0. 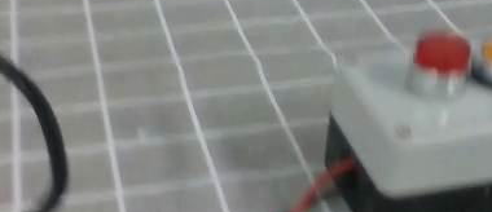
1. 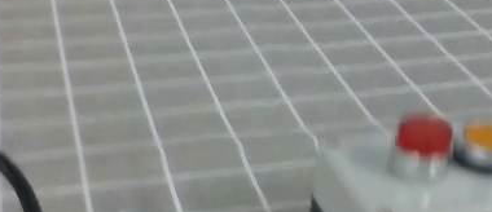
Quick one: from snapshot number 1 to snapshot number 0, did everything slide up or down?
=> Up
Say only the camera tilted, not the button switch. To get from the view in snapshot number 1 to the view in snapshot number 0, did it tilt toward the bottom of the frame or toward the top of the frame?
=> Toward the bottom of the frame
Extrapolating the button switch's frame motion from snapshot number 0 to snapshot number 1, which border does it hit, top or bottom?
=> Bottom
